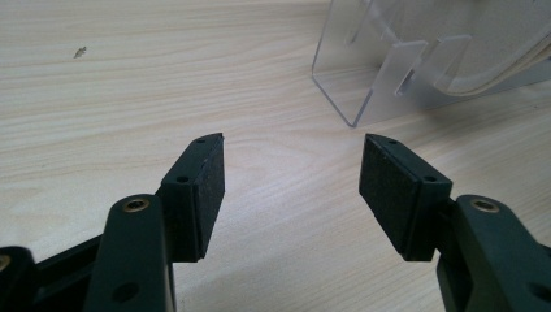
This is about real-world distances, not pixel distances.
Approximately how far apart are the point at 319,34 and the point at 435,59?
0.14m

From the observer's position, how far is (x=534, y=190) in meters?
0.20

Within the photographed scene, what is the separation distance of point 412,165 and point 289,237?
85 millimetres

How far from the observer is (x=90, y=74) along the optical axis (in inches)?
8.05

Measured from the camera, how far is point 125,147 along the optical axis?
170 millimetres

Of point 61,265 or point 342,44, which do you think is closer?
point 61,265

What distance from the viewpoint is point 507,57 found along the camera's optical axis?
151 millimetres

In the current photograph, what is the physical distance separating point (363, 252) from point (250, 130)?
4.08 inches

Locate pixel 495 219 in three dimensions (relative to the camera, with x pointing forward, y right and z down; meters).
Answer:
(0.064, 0.050, 0.014)

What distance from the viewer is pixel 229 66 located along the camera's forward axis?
234 mm

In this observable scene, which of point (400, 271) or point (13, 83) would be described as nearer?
point (400, 271)

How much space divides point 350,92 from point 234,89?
0.311 ft

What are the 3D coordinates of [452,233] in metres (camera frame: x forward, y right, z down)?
(0.071, 0.045, 0.019)

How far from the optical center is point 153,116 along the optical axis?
0.19 meters

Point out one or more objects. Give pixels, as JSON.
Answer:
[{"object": "clear stand", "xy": [364, 78]}]

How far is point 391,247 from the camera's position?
0.507 ft

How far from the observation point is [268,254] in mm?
143
